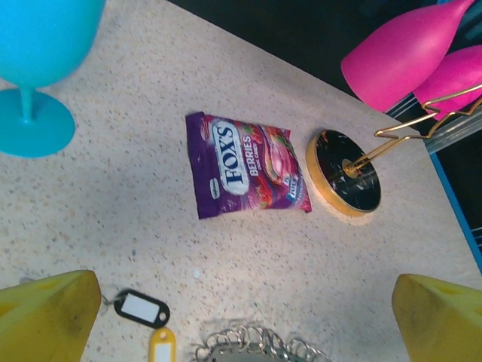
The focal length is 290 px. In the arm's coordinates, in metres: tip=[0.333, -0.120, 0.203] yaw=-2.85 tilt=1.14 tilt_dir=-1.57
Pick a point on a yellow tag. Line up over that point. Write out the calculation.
Yellow tag: at (161, 347)
Where the gripper would land: (116, 337)
Gap right in the image ≈ 0.037 m
Gap up in the image ≈ -0.005 m
Image right, in the arm's axes = (cos(yaw), sin(yaw)) = (cos(-2.85), sin(-2.85)) = (-0.958, -0.287)
Image up, in the arm's axes = (-sin(yaw), cos(yaw)) = (0.287, -0.958)
Move = gap right · image right + gap up · image up = 0.037 · (-0.958, -0.287) + (-0.005) · (0.287, -0.958) = (-0.037, -0.006) m
Goal = tip + move = (0.333, -0.120) + (-0.037, -0.006) = (0.296, -0.126) m
Distance to move = √((-0.037)² + (-0.006)²) = 0.037 m
Lined up before the move (within 0.02 m)? 0.037 ≥ 0.02, so no
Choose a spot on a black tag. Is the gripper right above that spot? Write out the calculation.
Black tag: at (141, 308)
Where the gripper would land: (116, 337)
Gap right in the image ≈ 0.015 m
Gap up in the image ≈ 0.024 m
Image right, in the arm's axes = (cos(yaw), sin(yaw)) = (cos(-2.85), sin(-2.85)) = (-0.958, -0.287)
Image up, in the arm's axes = (-sin(yaw), cos(yaw)) = (0.287, -0.958)
Move = gap right · image right + gap up · image up = 0.015 · (-0.958, -0.287) + 0.024 · (0.287, -0.958) = (-0.007, -0.027) m
Goal = tip + move = (0.333, -0.120) + (-0.007, -0.027) = (0.326, -0.147) m
Distance to move = √((-0.007)² + (-0.027)²) = 0.028 m
Lined up (within 0.02 m)? 0.028 ≥ 0.02, so no
